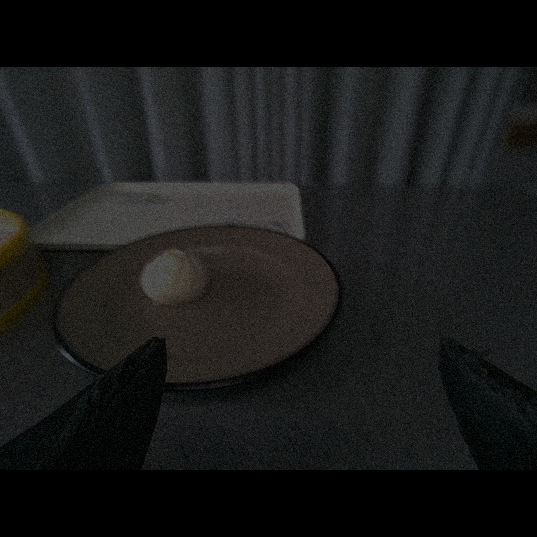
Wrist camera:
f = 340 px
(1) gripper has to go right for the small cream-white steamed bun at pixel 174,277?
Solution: no
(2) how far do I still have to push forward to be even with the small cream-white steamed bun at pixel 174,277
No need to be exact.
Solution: around 6 in
